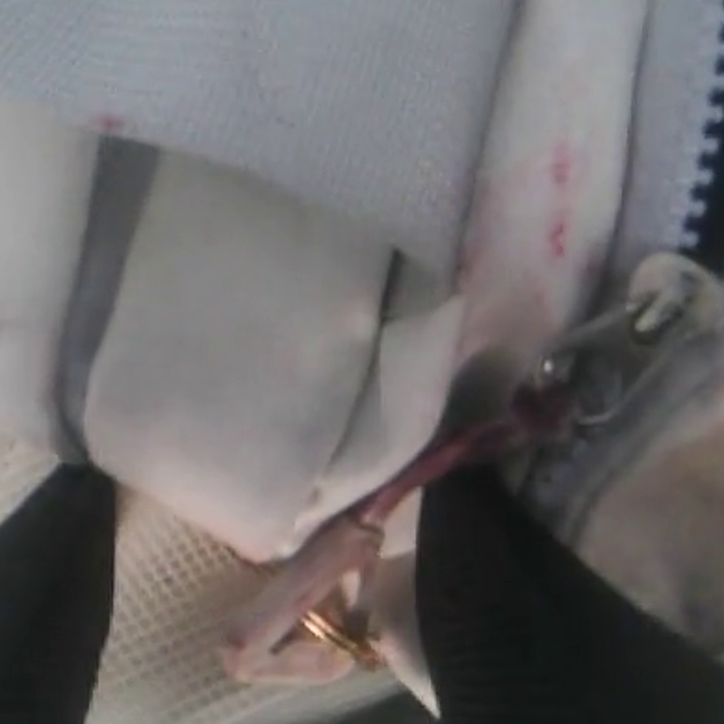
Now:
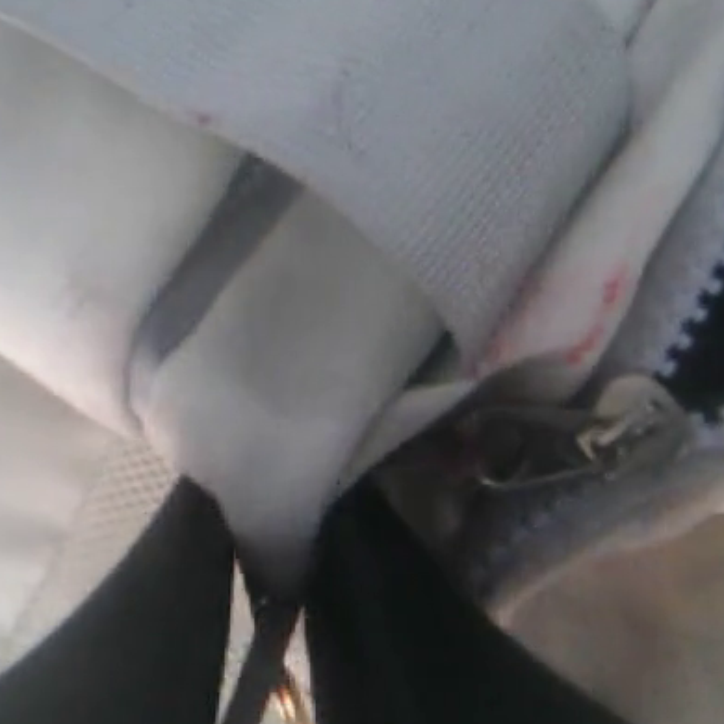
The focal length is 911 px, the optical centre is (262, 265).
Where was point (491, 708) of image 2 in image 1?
on the gripper
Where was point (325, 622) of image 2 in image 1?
on the gripper
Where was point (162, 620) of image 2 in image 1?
on the gripper
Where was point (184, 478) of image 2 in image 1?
on the gripper
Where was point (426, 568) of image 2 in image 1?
on the gripper
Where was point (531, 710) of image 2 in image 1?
on the gripper
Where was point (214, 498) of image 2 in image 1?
on the gripper
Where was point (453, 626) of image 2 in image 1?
on the gripper
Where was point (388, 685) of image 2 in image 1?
on the gripper
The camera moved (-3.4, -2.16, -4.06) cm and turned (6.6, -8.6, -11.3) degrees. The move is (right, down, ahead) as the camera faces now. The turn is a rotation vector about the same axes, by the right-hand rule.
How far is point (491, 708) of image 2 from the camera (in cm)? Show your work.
In image 1: it moves with the camera, so can't triangulate
Depth by eye ~ 6.6 cm
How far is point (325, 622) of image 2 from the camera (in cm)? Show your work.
In image 1: it moves with the camera, so can't triangulate
Depth by eye ~ 9.7 cm
